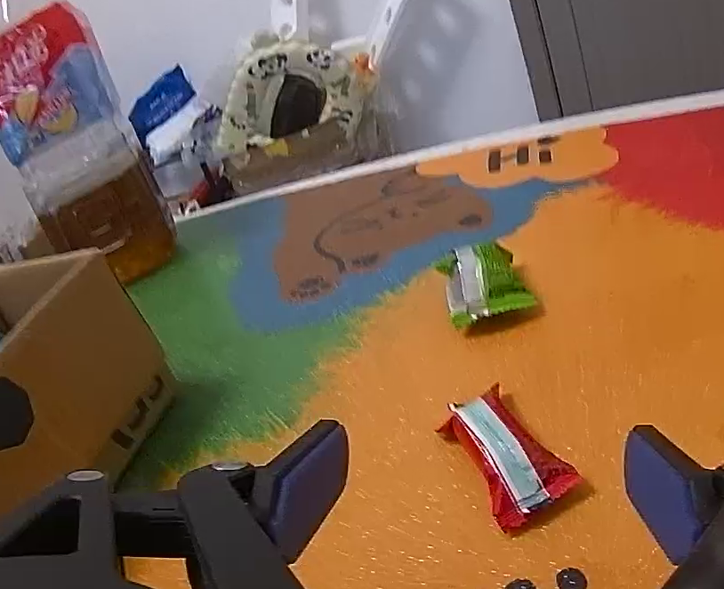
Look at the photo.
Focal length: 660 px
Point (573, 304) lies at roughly 32.1 centimetres from the camera.
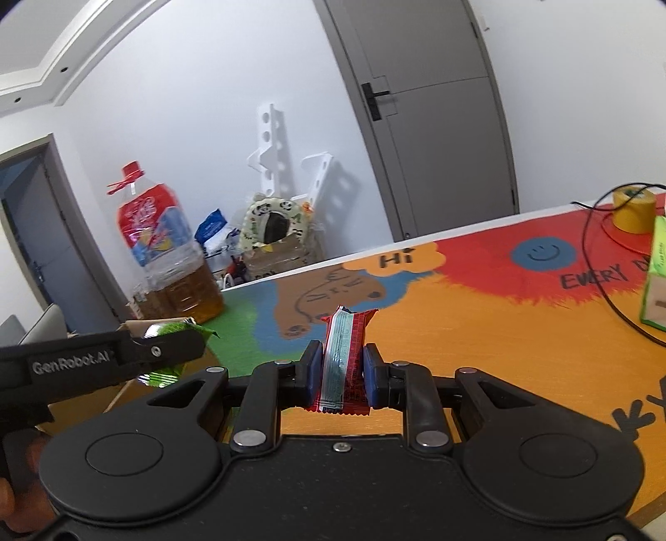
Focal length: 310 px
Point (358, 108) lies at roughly 160.9 centimetres from the camera.
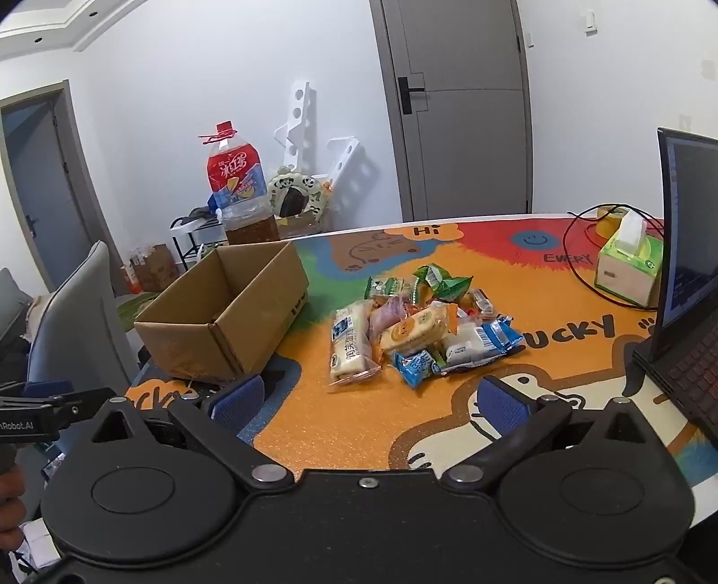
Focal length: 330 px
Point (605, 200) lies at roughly 107.7 centimetres from the camera.
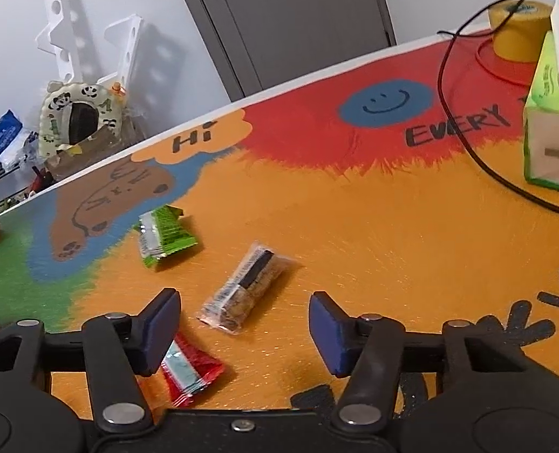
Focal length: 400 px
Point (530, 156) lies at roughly 21.8 centimetres from the camera.
